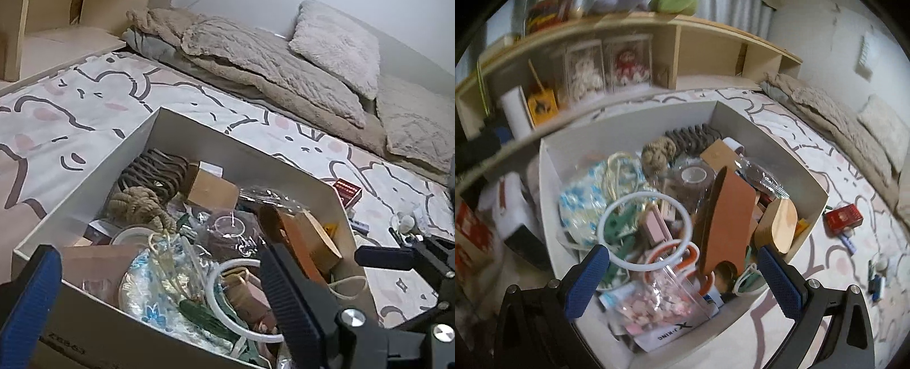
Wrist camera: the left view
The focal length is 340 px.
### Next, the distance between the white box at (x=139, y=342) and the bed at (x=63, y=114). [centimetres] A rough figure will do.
Best guess: 46 cm.

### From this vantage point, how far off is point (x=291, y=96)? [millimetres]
Maybe 1046 mm.

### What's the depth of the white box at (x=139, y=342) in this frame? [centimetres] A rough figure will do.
16 cm or so.

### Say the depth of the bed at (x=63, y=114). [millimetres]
The depth is 509 mm.

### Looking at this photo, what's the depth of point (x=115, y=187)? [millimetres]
Somewhere near 343 mm.

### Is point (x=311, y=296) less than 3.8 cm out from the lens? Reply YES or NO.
NO

